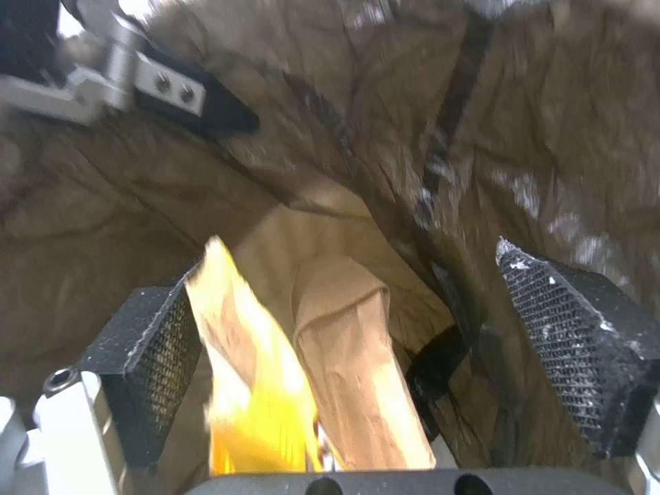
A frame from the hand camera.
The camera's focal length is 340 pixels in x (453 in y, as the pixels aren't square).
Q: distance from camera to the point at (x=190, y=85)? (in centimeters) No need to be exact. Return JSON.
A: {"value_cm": 15}
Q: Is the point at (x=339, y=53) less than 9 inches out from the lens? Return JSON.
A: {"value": true}
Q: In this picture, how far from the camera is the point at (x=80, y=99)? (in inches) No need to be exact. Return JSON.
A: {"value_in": 5}
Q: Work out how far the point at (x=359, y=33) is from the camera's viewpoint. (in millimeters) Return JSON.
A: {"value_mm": 163}
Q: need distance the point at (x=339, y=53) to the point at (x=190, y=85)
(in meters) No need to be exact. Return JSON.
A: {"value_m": 0.07}
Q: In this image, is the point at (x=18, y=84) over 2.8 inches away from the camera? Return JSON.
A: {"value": true}
